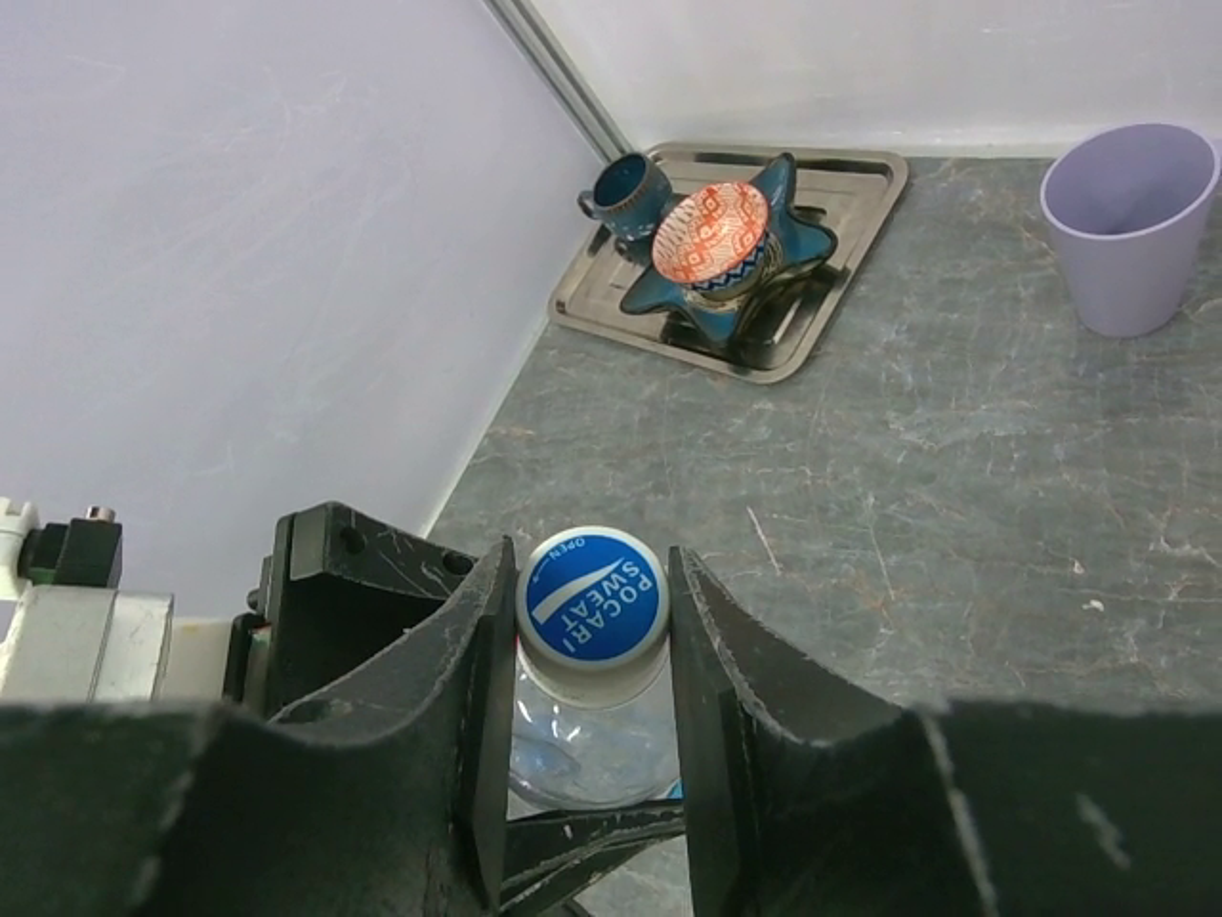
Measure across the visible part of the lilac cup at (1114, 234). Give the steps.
Actual span: about 13.4 cm
Edges: (1088, 326), (1147, 124)
Span in the image = sqrt((1147 - 1088)^2 + (326 - 124)^2) = 210 px
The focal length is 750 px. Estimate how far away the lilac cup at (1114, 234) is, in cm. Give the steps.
Distance from the camera = focal length * actual span / span in the image = 750 * 13.4 / 210 = 47.9 cm
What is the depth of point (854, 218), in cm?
69.5
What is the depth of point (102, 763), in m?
0.03
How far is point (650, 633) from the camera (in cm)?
9.9
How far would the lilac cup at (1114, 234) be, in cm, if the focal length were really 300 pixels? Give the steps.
Distance from the camera = focal length * actual span / span in the image = 300 * 13.4 / 210 = 19.1 cm
